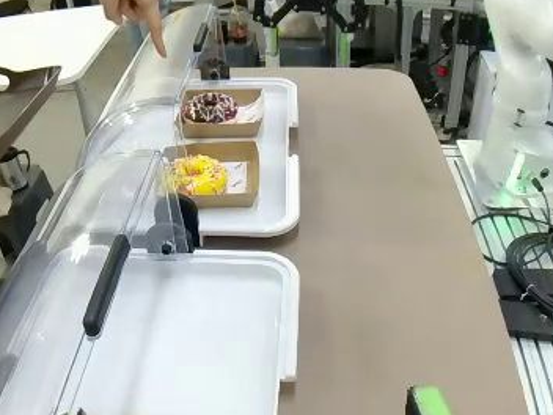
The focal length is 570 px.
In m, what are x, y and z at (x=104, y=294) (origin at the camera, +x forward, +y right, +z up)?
(0.377, -0.118, -0.060)

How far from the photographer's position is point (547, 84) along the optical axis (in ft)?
3.103

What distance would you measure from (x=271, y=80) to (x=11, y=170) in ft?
3.164

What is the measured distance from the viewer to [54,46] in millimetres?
1333

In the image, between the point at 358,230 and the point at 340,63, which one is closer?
the point at 358,230

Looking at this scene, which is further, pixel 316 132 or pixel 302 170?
pixel 316 132

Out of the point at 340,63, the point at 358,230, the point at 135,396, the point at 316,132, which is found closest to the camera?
the point at 135,396

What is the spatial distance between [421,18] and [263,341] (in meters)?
2.562

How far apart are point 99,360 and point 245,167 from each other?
388mm

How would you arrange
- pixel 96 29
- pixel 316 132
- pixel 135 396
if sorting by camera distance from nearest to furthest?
pixel 135 396, pixel 316 132, pixel 96 29

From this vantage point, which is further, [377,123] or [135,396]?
[377,123]

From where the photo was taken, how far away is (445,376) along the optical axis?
22.11 inches

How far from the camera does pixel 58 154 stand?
2482mm

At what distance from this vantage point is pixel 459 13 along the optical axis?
2.214 m

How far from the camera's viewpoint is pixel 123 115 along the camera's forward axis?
2.084ft

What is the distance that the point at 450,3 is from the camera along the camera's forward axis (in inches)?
82.34

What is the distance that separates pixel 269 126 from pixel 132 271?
1.272ft

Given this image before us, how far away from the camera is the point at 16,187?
5.299 feet

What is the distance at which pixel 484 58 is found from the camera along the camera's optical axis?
2199mm

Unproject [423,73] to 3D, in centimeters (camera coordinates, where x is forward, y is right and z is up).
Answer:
(277.0, 74.8, 67.6)

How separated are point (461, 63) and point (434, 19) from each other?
1.558 feet

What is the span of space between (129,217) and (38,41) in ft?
3.738

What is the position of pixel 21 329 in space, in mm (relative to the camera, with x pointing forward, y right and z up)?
(388, -189, -90)
